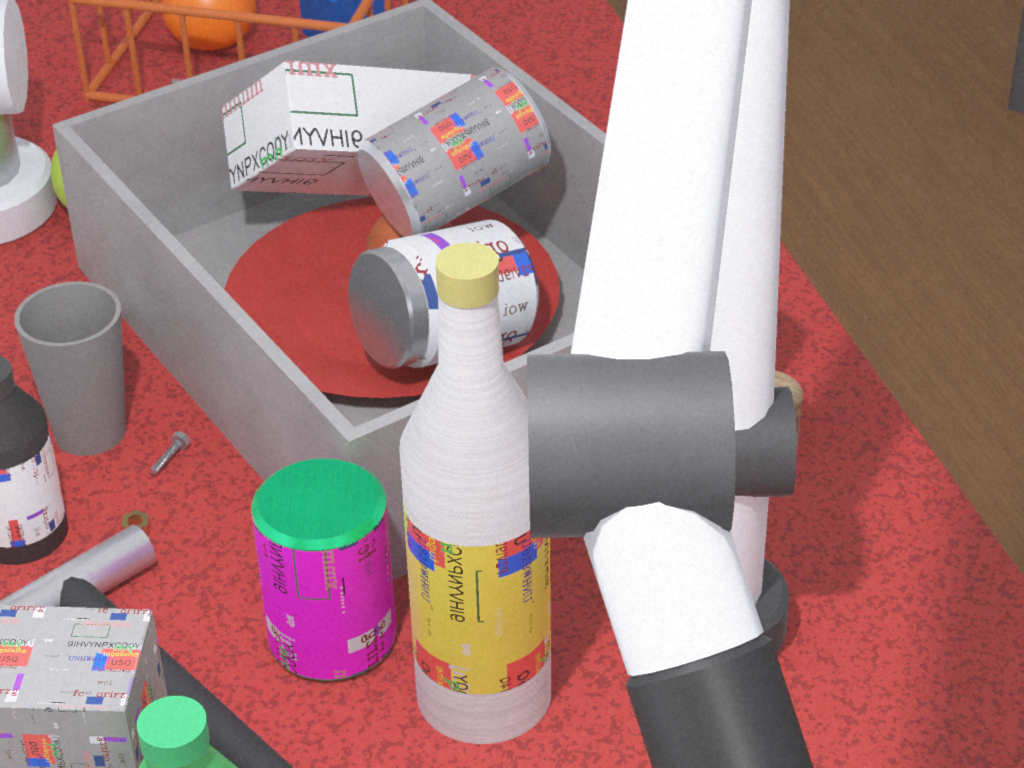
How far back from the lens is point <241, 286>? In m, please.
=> 1.47 meters.
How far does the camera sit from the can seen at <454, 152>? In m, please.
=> 1.37 meters.
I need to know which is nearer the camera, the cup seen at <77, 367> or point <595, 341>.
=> Point <595, 341>.
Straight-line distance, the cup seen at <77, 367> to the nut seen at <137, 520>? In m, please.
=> 0.10 meters.
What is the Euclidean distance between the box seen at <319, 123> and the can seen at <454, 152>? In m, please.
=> 0.10 meters.
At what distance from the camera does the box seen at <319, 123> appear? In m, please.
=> 1.41 meters.
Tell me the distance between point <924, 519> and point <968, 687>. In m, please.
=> 0.14 meters.
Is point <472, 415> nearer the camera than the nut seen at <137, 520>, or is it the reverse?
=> Point <472, 415>.
